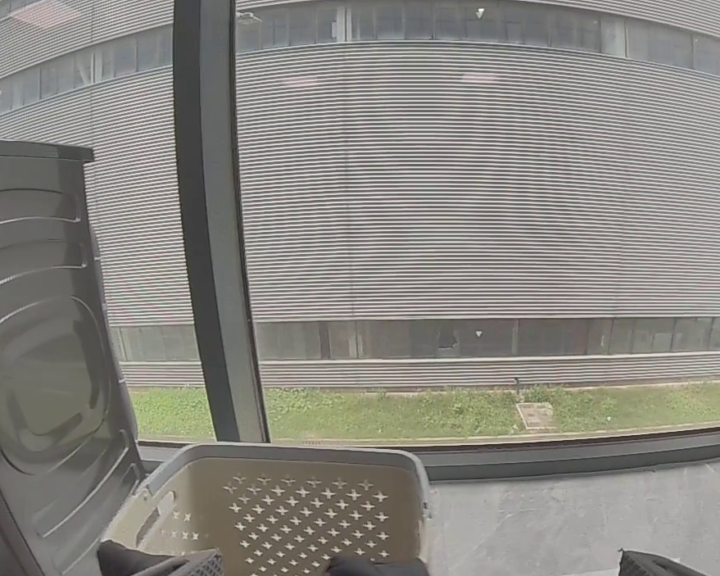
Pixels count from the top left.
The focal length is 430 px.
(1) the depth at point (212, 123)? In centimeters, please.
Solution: 86
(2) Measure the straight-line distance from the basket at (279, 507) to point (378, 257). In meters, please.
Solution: 0.58
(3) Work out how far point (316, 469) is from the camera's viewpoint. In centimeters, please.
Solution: 58
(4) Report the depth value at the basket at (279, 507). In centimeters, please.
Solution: 61
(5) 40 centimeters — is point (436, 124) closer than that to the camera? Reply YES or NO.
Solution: NO
